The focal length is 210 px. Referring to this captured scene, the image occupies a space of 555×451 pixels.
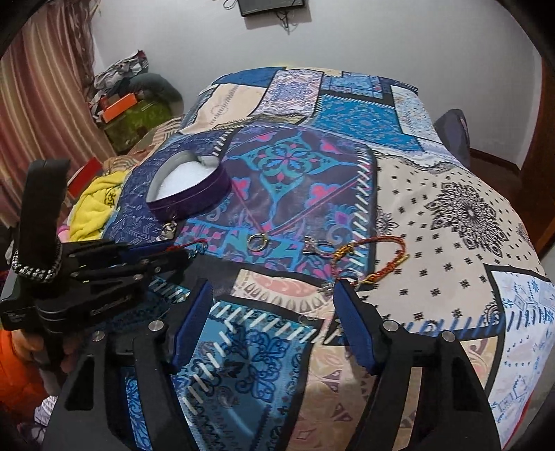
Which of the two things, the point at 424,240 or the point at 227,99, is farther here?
the point at 227,99

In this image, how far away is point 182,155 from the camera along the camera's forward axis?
26.6 centimetres

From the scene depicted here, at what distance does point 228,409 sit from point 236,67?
5.390ft

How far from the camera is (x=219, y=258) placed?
19.2cm

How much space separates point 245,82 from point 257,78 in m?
0.048

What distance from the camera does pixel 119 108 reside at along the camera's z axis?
1055 mm

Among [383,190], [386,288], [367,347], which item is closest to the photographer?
[367,347]

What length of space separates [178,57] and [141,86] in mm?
358

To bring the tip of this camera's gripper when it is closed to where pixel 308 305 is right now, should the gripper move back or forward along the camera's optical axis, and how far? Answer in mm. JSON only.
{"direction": "forward", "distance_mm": 28}

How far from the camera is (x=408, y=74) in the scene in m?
0.860

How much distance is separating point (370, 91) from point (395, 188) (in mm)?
504

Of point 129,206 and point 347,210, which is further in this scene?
point 129,206

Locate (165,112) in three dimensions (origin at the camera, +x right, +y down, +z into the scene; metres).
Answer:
(-0.873, -0.973, 1.441)

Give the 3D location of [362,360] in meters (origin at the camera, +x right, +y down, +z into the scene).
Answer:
(0.035, 0.050, 0.065)

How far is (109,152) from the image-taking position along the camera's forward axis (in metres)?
1.360

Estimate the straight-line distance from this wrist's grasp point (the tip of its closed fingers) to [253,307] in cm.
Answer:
3.8

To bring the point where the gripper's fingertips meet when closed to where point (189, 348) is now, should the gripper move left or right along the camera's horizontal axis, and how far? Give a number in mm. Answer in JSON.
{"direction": "left", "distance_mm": 33}

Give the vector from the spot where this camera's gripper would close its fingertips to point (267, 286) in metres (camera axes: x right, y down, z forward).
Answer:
(-0.003, 0.009, 0.040)

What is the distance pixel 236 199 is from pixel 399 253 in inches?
6.86

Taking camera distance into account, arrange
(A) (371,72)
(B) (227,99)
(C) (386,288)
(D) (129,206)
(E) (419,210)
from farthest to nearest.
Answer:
(A) (371,72) > (B) (227,99) > (D) (129,206) > (E) (419,210) > (C) (386,288)

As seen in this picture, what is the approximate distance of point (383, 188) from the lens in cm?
20.1

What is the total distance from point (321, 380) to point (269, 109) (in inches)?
23.30

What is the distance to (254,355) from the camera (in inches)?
5.14

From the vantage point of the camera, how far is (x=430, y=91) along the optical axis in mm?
871

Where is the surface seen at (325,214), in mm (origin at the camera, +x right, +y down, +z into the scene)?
(53, -14, 205)

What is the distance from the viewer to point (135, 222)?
23.9 cm

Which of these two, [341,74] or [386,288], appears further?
[341,74]
